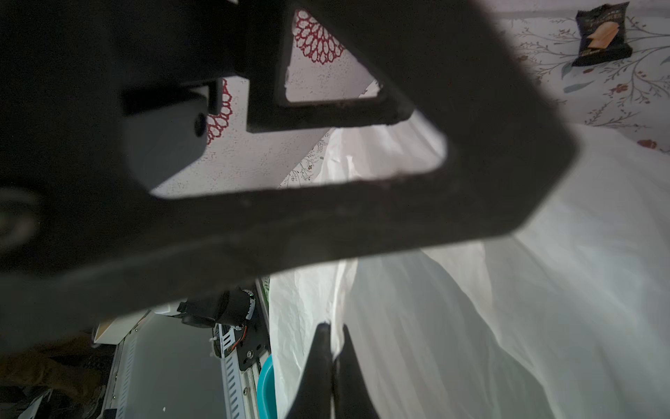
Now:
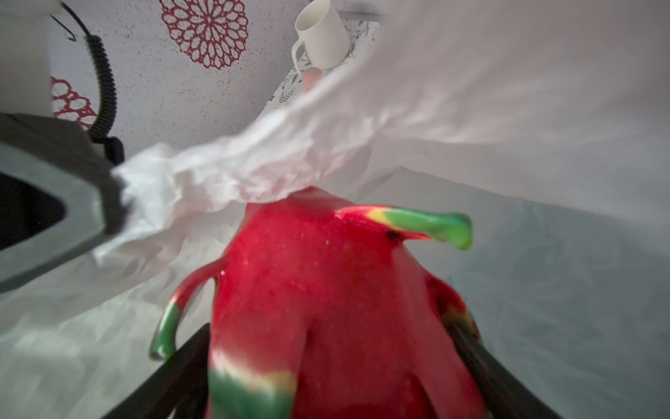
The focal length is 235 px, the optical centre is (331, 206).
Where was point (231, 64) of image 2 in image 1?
[334, 60]
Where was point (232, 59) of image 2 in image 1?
[334, 57]
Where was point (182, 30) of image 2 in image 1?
[303, 28]
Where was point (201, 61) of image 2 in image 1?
[310, 56]
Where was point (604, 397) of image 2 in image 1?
out of view
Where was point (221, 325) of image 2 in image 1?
moved
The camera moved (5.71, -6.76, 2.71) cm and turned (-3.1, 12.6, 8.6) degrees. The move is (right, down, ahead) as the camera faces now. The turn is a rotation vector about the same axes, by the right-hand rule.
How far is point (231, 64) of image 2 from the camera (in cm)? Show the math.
Match in image 1: (334, 60)
Lens distortion: small, but non-square pixels can throw off triangulation
Estimated depth ~ 55.0 cm
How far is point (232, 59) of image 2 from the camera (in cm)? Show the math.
Match in image 1: (334, 57)
Lens distortion: small, but non-square pixels can throw off triangulation
Estimated depth ~ 54.7 cm
